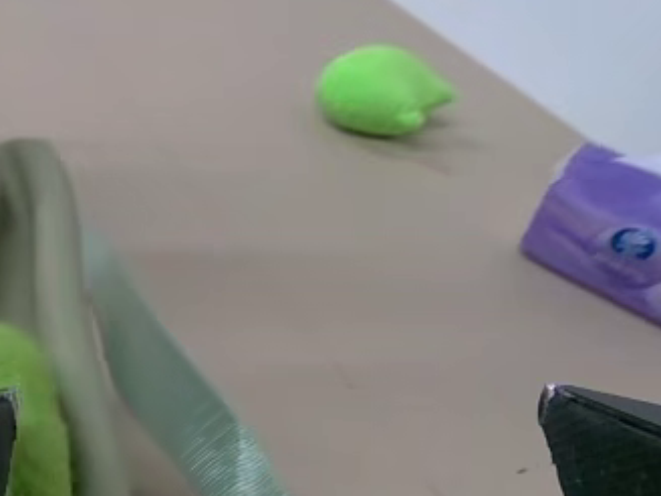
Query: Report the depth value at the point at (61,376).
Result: ~137 millimeters
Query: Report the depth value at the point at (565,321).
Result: ~485 millimeters
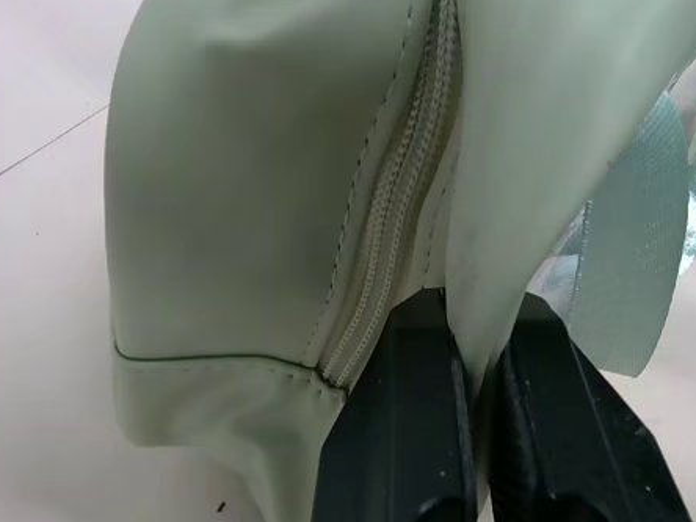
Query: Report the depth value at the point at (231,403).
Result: ~130 millimeters
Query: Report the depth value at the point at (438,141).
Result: ~92 millimeters
